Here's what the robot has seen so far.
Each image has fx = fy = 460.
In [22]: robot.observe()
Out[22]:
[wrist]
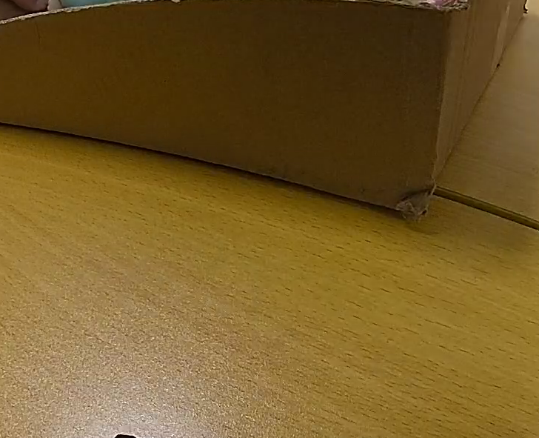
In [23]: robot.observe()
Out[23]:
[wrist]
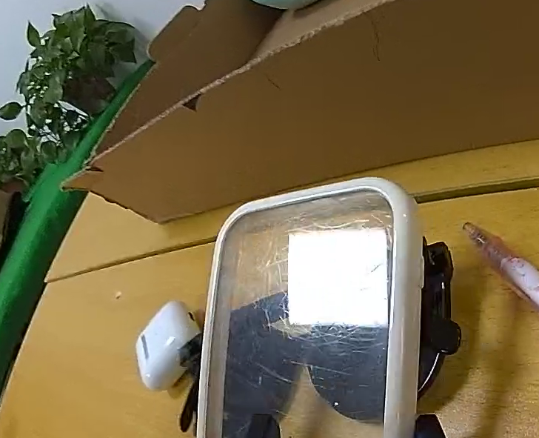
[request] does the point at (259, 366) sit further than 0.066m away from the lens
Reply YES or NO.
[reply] YES.
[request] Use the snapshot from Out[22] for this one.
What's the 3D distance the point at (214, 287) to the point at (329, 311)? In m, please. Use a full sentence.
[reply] Measured in 3D, the distance from the point at (214, 287) to the point at (329, 311) is 0.039m.
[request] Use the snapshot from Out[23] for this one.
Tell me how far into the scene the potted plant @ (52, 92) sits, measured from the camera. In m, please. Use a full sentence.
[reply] The potted plant @ (52, 92) appears at a camera distance of 1.088m.
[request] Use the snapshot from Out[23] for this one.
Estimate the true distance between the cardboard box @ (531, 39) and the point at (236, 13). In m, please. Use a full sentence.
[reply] The distance from the cardboard box @ (531, 39) to the point at (236, 13) is 0.387m.
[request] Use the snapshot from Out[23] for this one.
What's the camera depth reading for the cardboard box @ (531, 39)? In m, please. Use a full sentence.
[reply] The depth of the cardboard box @ (531, 39) is 0.114m.
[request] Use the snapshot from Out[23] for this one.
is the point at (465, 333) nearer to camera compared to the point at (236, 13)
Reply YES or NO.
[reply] YES.
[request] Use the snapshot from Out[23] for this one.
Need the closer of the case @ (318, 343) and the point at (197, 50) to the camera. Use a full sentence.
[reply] Depth-wise, of the case @ (318, 343) and the point at (197, 50), the nearer is the case @ (318, 343).
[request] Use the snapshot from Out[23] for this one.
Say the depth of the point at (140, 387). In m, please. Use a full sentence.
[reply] The range from the camera to the point at (140, 387) is 0.257m.
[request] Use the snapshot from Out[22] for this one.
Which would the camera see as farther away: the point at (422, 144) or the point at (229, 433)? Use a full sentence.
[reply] For the point at (422, 144) versus the point at (229, 433), the deeper object is the point at (422, 144).
